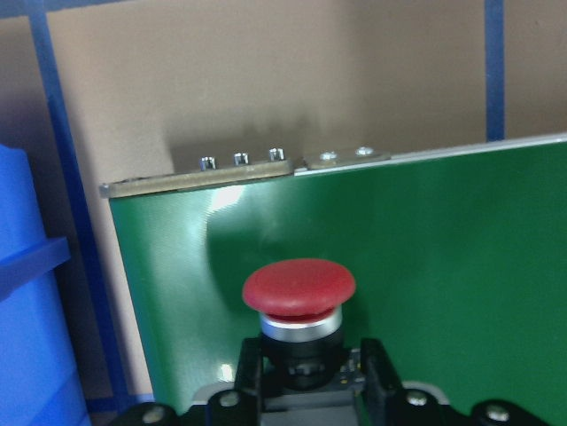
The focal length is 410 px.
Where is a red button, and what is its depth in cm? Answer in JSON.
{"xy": [296, 287], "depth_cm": 13.8}
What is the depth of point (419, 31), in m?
0.216
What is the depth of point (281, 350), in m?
0.135
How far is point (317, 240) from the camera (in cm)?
17.0
